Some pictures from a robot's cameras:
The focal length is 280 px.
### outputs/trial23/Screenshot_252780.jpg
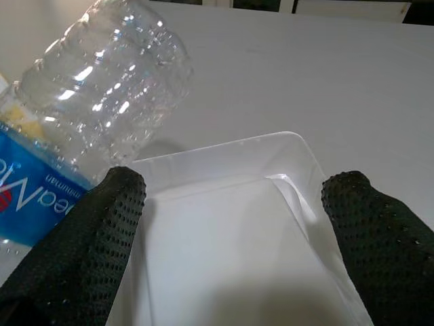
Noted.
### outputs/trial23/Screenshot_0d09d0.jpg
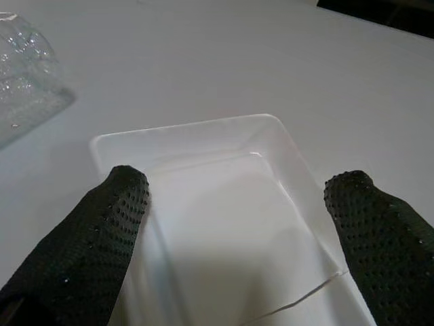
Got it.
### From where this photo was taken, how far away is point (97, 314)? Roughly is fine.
About 64 mm from the camera.

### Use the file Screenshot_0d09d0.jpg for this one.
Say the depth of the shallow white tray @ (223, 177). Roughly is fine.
It's 153 mm away.

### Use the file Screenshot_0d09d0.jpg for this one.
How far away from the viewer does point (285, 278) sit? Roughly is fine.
Maybe 120 mm.

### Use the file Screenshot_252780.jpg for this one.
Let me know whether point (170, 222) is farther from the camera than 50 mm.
Yes.

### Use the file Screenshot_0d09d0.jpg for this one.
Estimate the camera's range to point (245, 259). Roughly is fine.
Point (245, 259) sits about 121 mm away.

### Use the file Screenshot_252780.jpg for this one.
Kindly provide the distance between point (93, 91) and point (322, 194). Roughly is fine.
Just about 94 mm.

